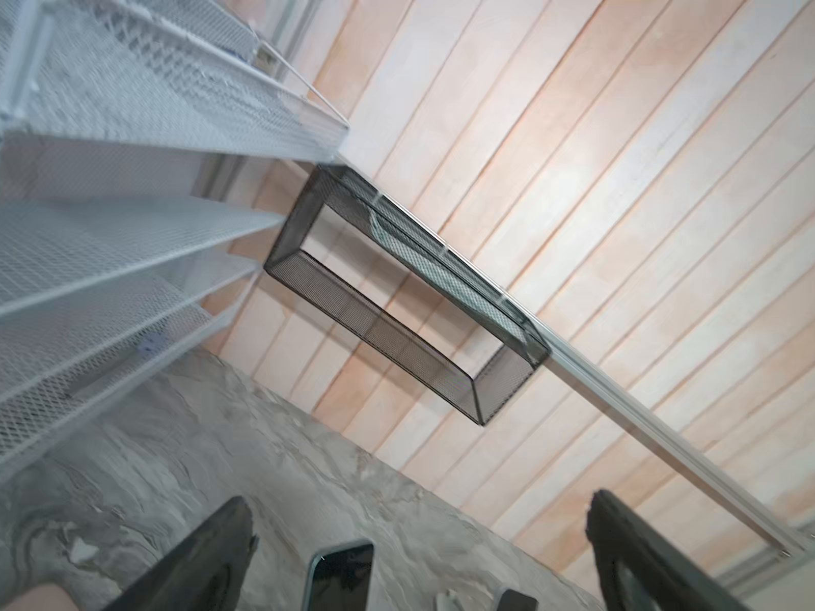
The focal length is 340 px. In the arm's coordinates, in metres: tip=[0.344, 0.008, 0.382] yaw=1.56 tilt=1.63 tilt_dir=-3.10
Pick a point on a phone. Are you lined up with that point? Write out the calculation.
Phone: pixel (338, 578)
Spot straight below the gripper: below the picture
Gap right in the picture: about 0.089 m
Gap up in the picture: about 0.138 m
Picture right, in the arm's axes = (cos(yaw), sin(yaw)) = (cos(1.56), sin(1.56)) = (0.011, 1.000)
Picture up, in the arm's axes = (-sin(yaw), cos(yaw)) = (-1.000, 0.011)
Move = gap right * picture right + gap up * picture up = 0.089 * (0.011, 1.000) + 0.138 * (-1.000, 0.011) = (-0.137, 0.091) m
Goal = tip + move = (0.344, 0.008) + (-0.137, 0.091) = (0.207, 0.099) m
Length of the move = sqrt((-0.137)^2 + 0.091^2) = 0.164 m
Lined up (within 0.02 m)? 0.164 >= 0.02, so no
